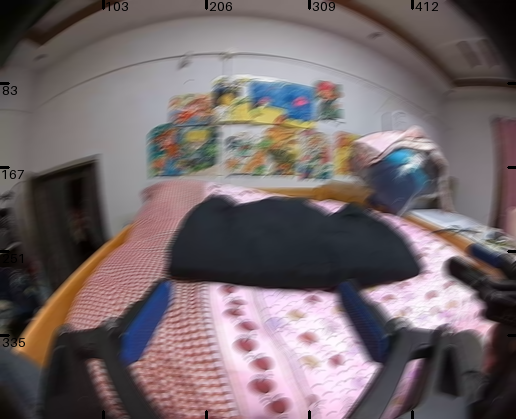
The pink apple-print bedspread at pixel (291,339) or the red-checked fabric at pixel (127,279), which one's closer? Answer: the pink apple-print bedspread
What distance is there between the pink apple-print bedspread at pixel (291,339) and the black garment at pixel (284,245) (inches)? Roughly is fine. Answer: 6 inches
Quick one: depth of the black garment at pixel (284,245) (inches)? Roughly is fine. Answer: 12 inches
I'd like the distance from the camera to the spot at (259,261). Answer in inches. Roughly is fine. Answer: 11 inches
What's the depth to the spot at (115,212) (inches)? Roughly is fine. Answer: 50 inches
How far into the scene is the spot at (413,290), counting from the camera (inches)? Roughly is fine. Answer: 12 inches
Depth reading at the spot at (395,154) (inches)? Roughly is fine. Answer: 28 inches
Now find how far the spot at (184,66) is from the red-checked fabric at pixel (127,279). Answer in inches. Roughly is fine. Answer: 59 inches
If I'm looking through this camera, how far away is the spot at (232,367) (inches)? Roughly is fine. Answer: 6 inches
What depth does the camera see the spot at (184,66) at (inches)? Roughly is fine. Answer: 41 inches
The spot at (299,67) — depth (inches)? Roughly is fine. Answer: 46 inches
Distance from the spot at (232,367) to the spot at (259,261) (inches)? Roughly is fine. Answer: 6 inches
